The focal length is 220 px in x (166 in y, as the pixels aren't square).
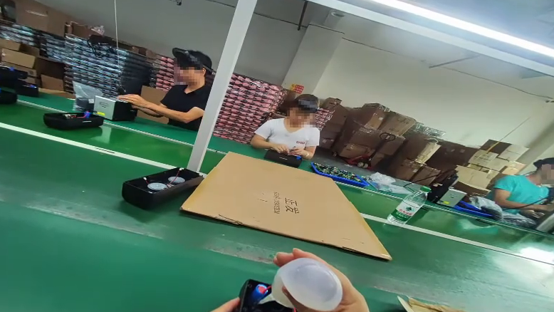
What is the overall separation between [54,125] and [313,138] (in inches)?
55.64

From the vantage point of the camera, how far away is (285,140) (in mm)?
1567

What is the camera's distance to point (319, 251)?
1.949 ft

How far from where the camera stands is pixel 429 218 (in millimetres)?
1551

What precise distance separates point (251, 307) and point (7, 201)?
582mm

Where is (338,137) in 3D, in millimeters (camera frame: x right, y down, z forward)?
(1438, -554, 5489)

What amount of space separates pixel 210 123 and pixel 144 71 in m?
3.794

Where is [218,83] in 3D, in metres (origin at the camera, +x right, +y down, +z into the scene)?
(-0.182, -0.293, 0.695)

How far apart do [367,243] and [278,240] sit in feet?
0.987

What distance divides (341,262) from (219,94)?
0.729m

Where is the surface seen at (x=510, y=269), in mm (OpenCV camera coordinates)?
(876, 567, 883)

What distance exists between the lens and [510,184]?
2198 mm

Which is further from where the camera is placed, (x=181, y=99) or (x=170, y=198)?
(x=181, y=99)

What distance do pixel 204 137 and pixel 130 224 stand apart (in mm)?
421

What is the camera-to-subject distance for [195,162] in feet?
2.619

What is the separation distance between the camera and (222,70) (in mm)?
680

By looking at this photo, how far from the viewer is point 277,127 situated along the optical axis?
154.7 centimetres

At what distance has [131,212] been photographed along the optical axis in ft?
1.703

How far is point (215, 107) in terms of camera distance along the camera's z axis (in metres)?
0.720
